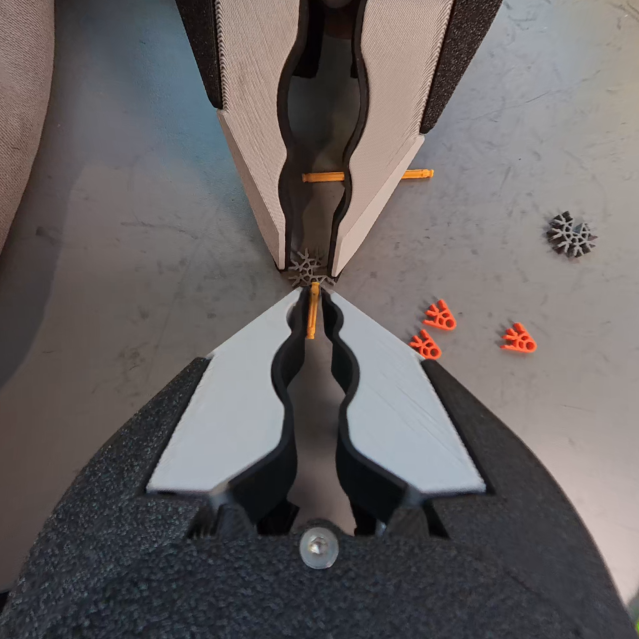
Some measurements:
Could you estimate how far the point at column 599, row 255 is from the camera?
1: 34 centimetres
2: 17 centimetres
2
Going by depth from the camera, is the point at column 150, row 610 the nearer one relative to the point at column 56, row 346?
1: Yes
2: No
1
In this picture, how far from the camera is the point at column 503, row 271?
1: 164 centimetres
2: 35 centimetres
3: 76 centimetres
4: 16 centimetres
4
